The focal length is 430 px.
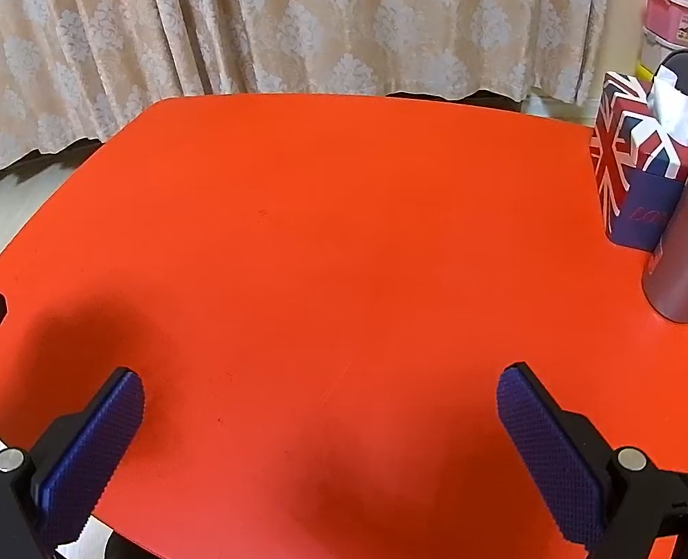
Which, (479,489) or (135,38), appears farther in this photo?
(135,38)

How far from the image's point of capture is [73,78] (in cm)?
106.1

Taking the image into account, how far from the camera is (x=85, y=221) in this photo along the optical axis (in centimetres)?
40.4

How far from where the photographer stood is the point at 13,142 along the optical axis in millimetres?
1199

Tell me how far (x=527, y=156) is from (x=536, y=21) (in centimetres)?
92.0

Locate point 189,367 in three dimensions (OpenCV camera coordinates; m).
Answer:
(-0.108, 0.063, 0.283)

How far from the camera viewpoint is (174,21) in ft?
3.107

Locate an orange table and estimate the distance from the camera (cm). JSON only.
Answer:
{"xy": [353, 253], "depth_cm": 34.1}

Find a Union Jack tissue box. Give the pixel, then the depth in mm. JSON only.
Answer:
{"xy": [639, 163], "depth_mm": 259}

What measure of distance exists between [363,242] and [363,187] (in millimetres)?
73

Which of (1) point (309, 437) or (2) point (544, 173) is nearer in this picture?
(1) point (309, 437)

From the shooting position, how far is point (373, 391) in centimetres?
26.3

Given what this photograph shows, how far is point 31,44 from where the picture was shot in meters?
0.952

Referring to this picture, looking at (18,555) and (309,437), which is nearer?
(18,555)

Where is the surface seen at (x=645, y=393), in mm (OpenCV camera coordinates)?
(209, 82, 233)

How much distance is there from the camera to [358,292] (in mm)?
316

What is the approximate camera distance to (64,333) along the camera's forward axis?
0.307 metres

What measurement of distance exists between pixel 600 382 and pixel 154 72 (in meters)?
1.319

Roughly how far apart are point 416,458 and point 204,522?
0.130 m
